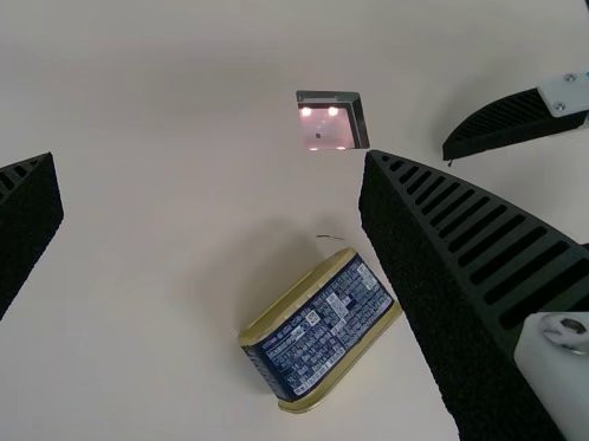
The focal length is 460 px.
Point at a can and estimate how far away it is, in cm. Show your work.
Pixel: (315, 332)
Opposite edges: (265, 380), (377, 281)
Size in pixels = √((377 − 265)² + (380 − 281)²) = 149 px
Actual size ≈ 9.3 cm
Depth = focal length × actual size / size in pixels = 460 × 9.3 / 149 = 28.7 cm
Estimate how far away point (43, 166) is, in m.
0.122
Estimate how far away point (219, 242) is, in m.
0.323
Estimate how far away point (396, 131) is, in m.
0.407
